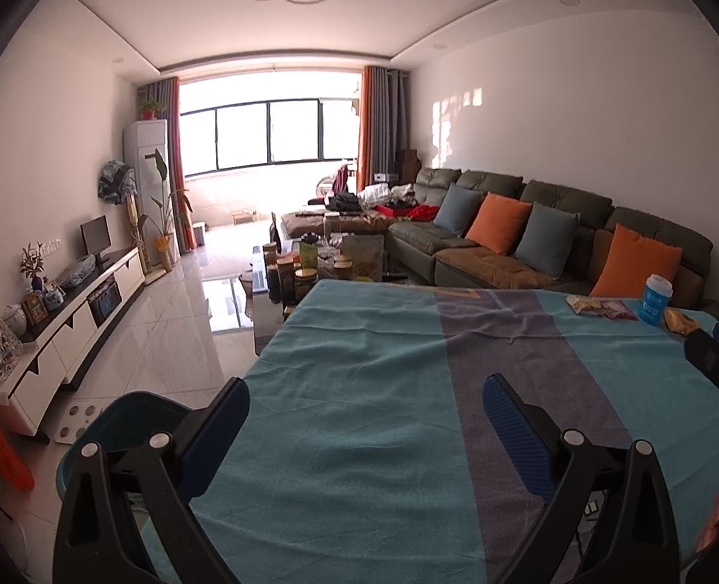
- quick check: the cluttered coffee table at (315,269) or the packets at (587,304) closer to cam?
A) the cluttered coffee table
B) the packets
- B) the packets
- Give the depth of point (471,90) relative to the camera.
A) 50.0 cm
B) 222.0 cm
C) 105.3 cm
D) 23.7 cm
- B) 222.0 cm
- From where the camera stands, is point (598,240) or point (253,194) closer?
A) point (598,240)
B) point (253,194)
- A) point (598,240)
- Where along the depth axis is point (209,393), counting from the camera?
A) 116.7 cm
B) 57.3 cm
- A) 116.7 cm
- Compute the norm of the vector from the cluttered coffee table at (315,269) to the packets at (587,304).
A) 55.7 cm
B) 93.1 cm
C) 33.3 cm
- B) 93.1 cm
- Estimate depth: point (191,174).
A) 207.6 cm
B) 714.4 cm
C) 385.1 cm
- C) 385.1 cm
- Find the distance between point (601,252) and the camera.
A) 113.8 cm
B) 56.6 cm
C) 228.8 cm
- A) 113.8 cm
